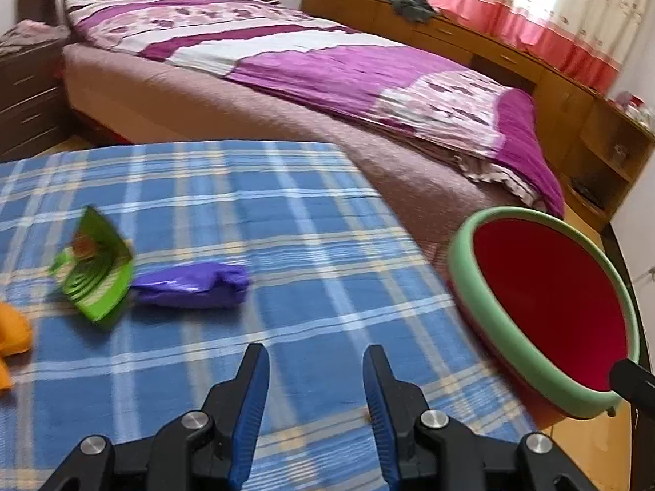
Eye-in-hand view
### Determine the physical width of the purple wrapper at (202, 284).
Around 28 mm, I'd say.

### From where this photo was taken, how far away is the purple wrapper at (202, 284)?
It's about 206 mm away.

